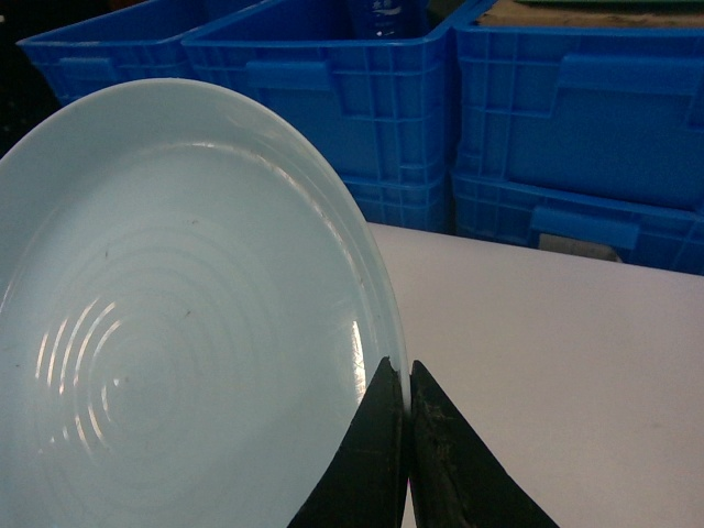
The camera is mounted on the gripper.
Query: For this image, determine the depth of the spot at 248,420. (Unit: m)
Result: 0.117m.
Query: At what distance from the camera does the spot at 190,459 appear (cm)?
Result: 12.1cm.
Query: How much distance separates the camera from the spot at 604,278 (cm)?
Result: 43.2cm.
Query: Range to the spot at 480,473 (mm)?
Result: 67mm.
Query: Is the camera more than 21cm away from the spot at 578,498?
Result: Yep.
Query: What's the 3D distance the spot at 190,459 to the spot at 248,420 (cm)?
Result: 2.1cm.
